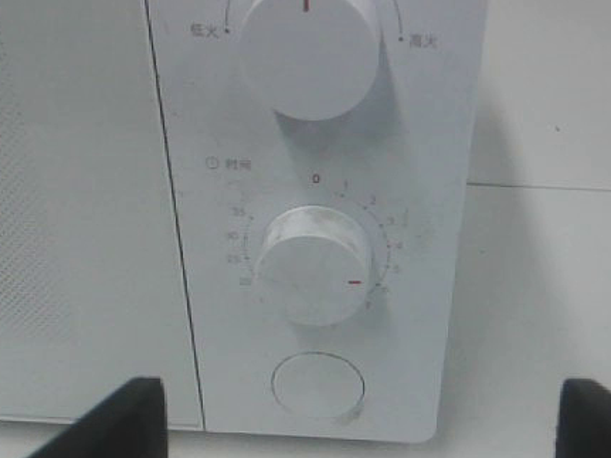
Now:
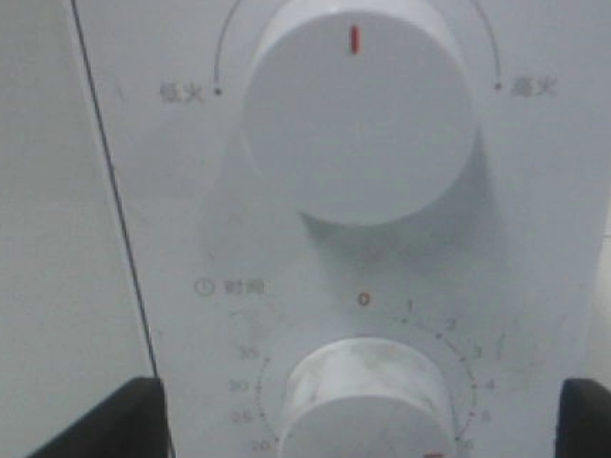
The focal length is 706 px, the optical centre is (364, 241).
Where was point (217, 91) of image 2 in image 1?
[226, 30]
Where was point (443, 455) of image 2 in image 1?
[361, 282]
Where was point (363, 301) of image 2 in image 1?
[315, 180]
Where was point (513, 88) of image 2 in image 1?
[411, 41]
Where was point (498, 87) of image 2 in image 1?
[401, 39]
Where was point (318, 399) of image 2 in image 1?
[281, 237]
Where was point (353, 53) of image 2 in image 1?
[305, 11]
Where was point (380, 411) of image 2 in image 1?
[321, 249]
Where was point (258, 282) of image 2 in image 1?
[247, 162]
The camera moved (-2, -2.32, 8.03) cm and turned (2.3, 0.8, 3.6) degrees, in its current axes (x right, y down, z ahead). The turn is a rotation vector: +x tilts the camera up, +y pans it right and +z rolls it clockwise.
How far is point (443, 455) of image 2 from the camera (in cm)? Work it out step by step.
In image 1: (361, 282)
Lens distortion: small
Corrected for the turn = (361, 282) rotated by (-2.3, -0.8, -3.6) degrees = (355, 311)
Disparity in y = 311 - 455 = -144 px
Pixels from centre = 311 - 241 = 70 px
Depth = (focal length * move down - pixels from centre * move ahead) / disparity = (706 * (-2.32) - 70 * 8.03) / (-144) = (-1637.92 - 562.1) / (-144) = -2200.02 / (-144) = 15.3 cm
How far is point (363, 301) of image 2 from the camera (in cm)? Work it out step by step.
In image 1: (315, 180)
Lens distortion: small
Corrected for the turn = (315, 180) rotated by (-2.3, -0.8, -3.6) degrees = (302, 212)
Disparity in y = 212 - 301 = -89 px
Pixels from centre = 212 - 241 = -29 px
Depth = (focal length * move down - pixels from centre * move ahead) / disparity = (706 * (-2.32) - (-29) * 8.03) / (-89) = (-1637.92 - (-232.87)) / (-89) = -1405.05 / (-89) = 15.8 cm
